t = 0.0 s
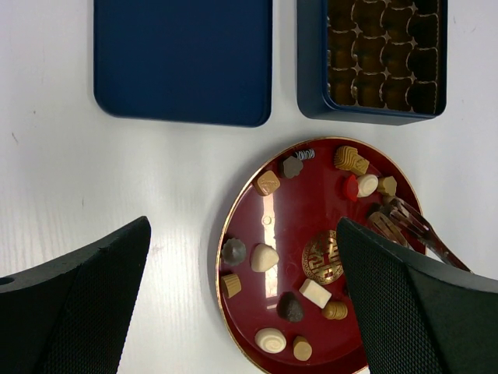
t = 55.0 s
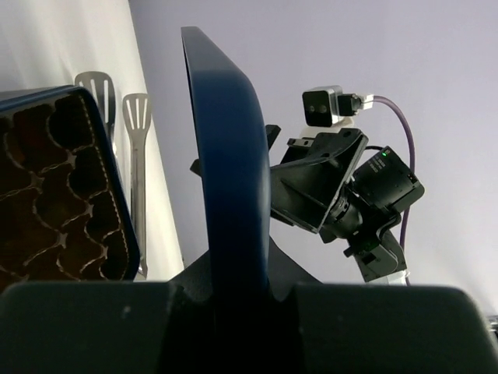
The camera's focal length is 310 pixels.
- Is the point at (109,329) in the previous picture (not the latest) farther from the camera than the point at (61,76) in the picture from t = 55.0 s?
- no
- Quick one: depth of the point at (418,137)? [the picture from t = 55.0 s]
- 0.727 m
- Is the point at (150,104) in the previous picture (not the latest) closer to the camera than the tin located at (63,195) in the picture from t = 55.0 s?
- no
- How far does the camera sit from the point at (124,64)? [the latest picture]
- 0.479 m
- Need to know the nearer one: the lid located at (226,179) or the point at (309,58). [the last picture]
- the lid located at (226,179)
